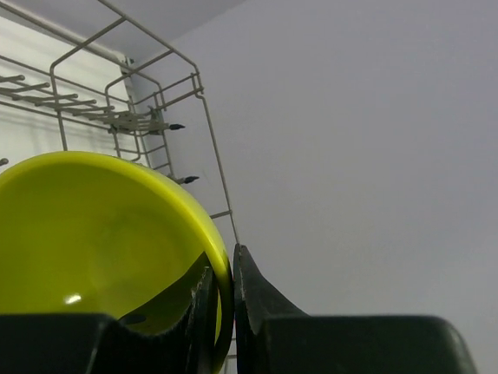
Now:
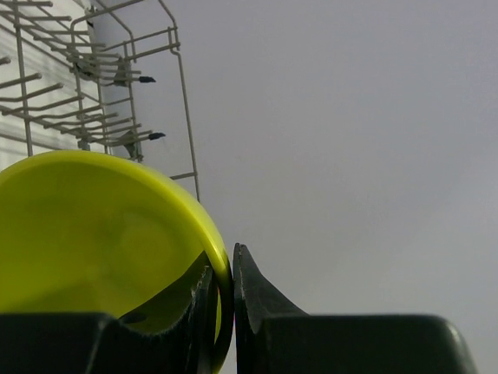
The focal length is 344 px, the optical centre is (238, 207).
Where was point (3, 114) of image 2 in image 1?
hidden
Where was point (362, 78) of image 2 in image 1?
[394, 87]
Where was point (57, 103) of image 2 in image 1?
hidden
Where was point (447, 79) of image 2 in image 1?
[494, 73]
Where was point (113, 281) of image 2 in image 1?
out of view
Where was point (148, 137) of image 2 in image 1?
[184, 181]
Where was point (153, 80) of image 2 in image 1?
[182, 126]
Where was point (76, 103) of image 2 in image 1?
hidden
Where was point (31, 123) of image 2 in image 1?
hidden
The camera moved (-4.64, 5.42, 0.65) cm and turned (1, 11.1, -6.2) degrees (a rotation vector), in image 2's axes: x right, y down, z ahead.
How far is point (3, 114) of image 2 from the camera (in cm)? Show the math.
Match in image 1: hidden, so can't triangulate
Estimated depth ~ 33.4 cm
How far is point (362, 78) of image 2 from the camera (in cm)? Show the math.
Match in image 1: (394, 87)
Lens distortion: small
Corrected for the turn = (394, 87) rotated by (-1, -11.1, 6.2) degrees = (329, 114)
Shift in y = 114 - 78 = 36 px
Pixels from centre = 114 - 207 = -93 px
Depth = (focal length * move down - pixels from centre * move ahead) / shift = (344 * 5.42 - (-93) * 0.65) / 36 = (1864.48 - (-60.45)) / 36 = 1924.93 / 36 = 53.5 cm
